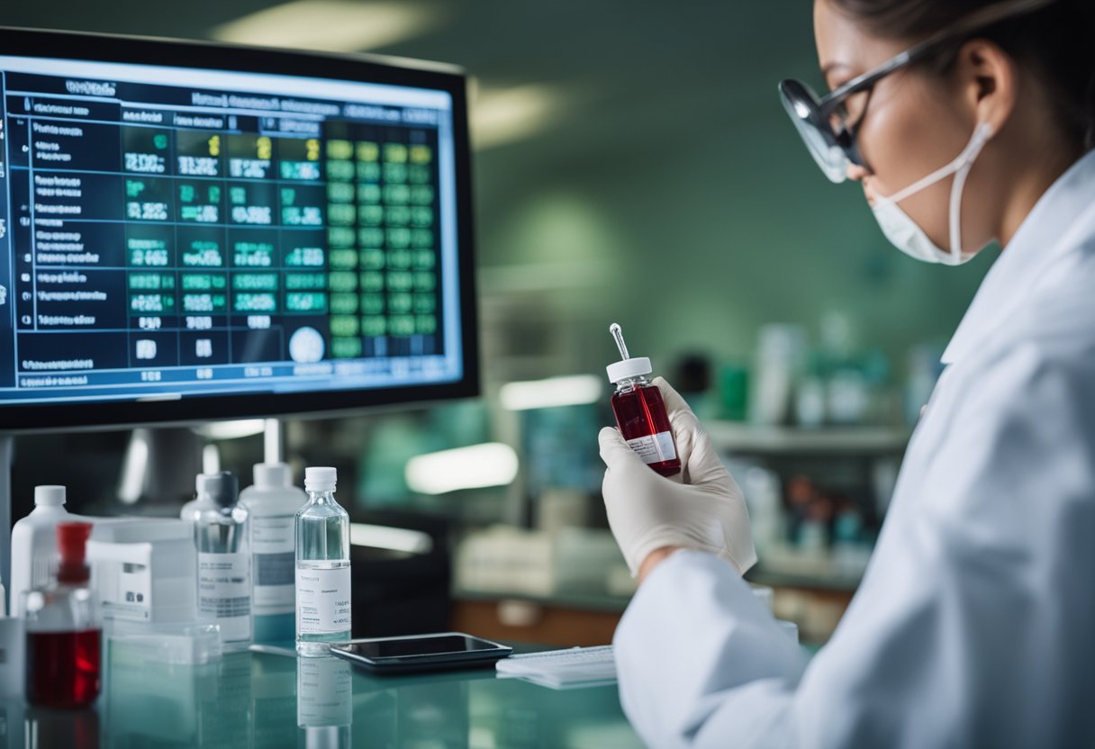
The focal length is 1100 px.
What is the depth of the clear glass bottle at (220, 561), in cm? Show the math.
Opposite edges: (207, 475), (238, 651)
Actual size ≈ 19.9 cm
Size in pixels = √((238 − 207)² + (651 − 475)²) = 179 px
Depth = focal length × actual size / size in pixels = 1100 × 19.9 / 179 = 122.3 cm
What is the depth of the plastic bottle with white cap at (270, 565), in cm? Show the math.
Opposite edges: (276, 463), (261, 644)
Actual size ≈ 21.1 cm
Size in pixels = √((276 − 261)² + (644 − 463)²) = 182 px
Depth = focal length × actual size / size in pixels = 1100 × 21.1 / 182 = 127.5 cm
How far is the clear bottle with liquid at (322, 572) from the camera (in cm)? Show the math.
Opposite edges: (324, 466), (322, 656)
Actual size ≈ 20.3 cm
Size in pixels = √((324 − 322)² + (656 − 466)²) = 190 px
Depth = focal length × actual size / size in pixels = 1100 × 20.3 / 190 = 117.5 cm
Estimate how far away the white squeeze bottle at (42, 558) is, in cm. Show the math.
Opposite edges: (51, 485), (14, 617)
Actual size ≈ 13.8 cm
Size in pixels = √((51 − 14)² + (617 − 485)²) = 137 px
Depth = focal length × actual size / size in pixels = 1100 × 13.8 / 137 = 110.8 cm
